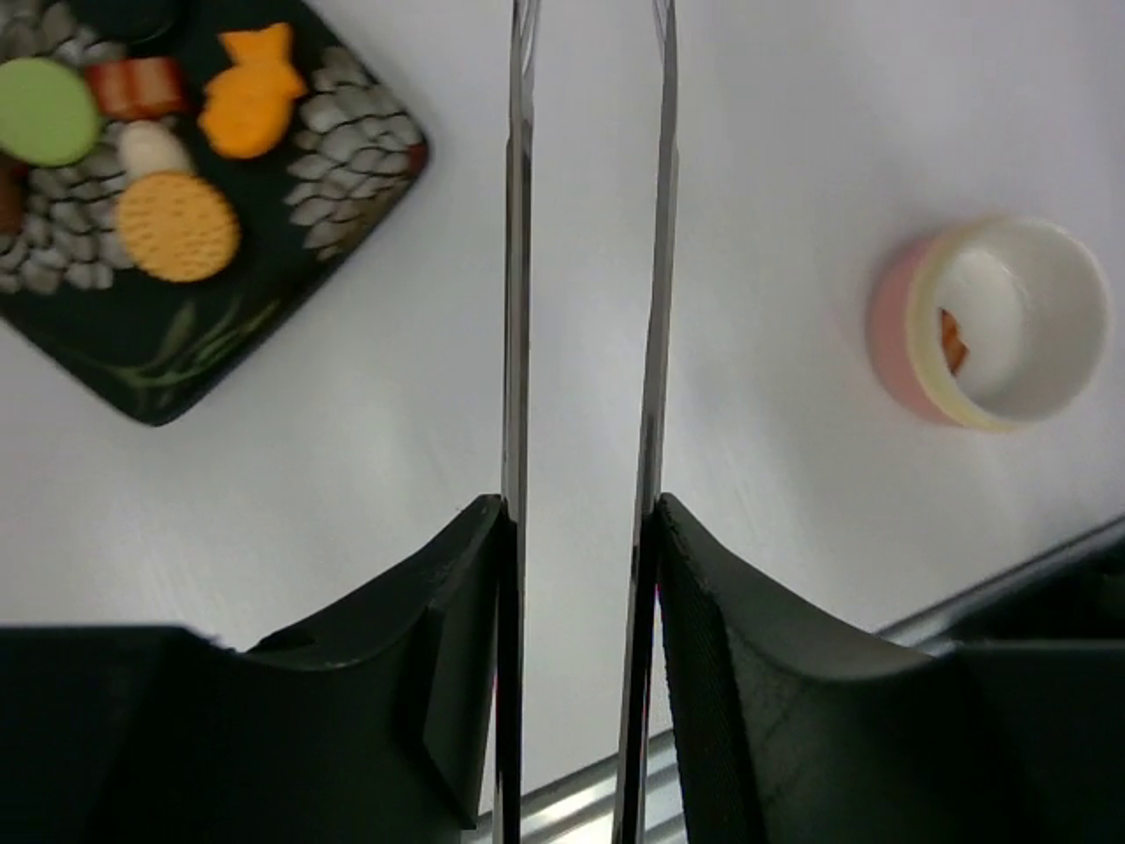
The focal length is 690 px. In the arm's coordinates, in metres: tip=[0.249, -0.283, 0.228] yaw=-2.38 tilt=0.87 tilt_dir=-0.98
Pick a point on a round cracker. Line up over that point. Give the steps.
Round cracker: at (178, 227)
Spot straight below the gripper: (497, 452)
Offset right in the image ≈ -0.143 m
Offset up in the image ≈ 0.103 m
Image right, in the arm's axes = (cos(yaw), sin(yaw)) = (cos(-2.38), sin(-2.38)) = (-0.724, -0.690)
Image up, in the arm's axes = (-sin(yaw), cos(yaw)) = (0.690, -0.724)
Move = offset right × image right + offset up × image up = -0.143 × (-0.724, -0.690) + 0.103 × (0.690, -0.724) = (0.175, 0.024) m
Target = tip + move = (0.249, -0.283) + (0.175, 0.024) = (0.424, -0.259) m
Length of the move = √(0.175² + 0.024²) = 0.177 m
Already lined up (within 0.02 m)? 0.177 ≥ 0.02, so no
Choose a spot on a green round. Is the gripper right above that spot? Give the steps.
Green round: at (44, 109)
Spot straight below the gripper: (497, 452)
Offset right in the image ≈ -0.198 m
Offset up in the image ≈ 0.153 m
Image right, in the arm's axes = (cos(yaw), sin(yaw)) = (cos(-2.38), sin(-2.38)) = (-0.724, -0.690)
Image up, in the arm's axes = (-sin(yaw), cos(yaw)) = (0.690, -0.724)
Move = offset right × image right + offset up × image up = -0.198 × (-0.724, -0.690) + 0.153 × (0.690, -0.724) = (0.249, 0.026) m
Target = tip + move = (0.249, -0.283) + (0.249, 0.026) = (0.498, -0.257) m
Length of the move = √(0.249² + 0.026²) = 0.250 m
Lined up (within 0.02 m)? 0.250 ≥ 0.02, so no
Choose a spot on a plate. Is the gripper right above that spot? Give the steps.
Plate: at (354, 178)
Spot straight below the gripper: (497, 452)
Offset right in the image ≈ -0.070 m
Offset up in the image ≈ 0.133 m
Image right, in the arm's axes = (cos(yaw), sin(yaw)) = (cos(-2.38), sin(-2.38)) = (-0.724, -0.690)
Image up, in the arm's axes = (-sin(yaw), cos(yaw)) = (0.690, -0.724)
Move = offset right × image right + offset up × image up = -0.070 × (-0.724, -0.690) + 0.133 × (0.690, -0.724) = (0.142, -0.048) m
Target = tip + move = (0.249, -0.283) + (0.142, -0.048) = (0.391, -0.331) m
Length of the move = √(0.142² + (-0.048)²) = 0.150 m
Lined up (within 0.02 m)? 0.150 ≥ 0.02, so no
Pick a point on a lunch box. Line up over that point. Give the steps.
Lunch box: at (907, 326)
Spot straight below the gripper: (497, 452)
Offset right in the image ≈ 0.211 m
Offset up in the image ≈ 0.067 m
Image right, in the arm's axes = (cos(yaw), sin(yaw)) = (cos(-2.38), sin(-2.38)) = (-0.724, -0.690)
Image up, in the arm's axes = (-sin(yaw), cos(yaw)) = (0.690, -0.724)
Move = offset right × image right + offset up × image up = 0.211 × (-0.724, -0.690) + 0.067 × (0.690, -0.724) = (-0.107, -0.194) m
Target = tip + move = (0.249, -0.283) + (-0.107, -0.194) = (0.142, -0.477) m
Length of the move = √((-0.107)² + (-0.194)²) = 0.222 m
Already lined up (within 0.02 m)? 0.222 ≥ 0.02, so no
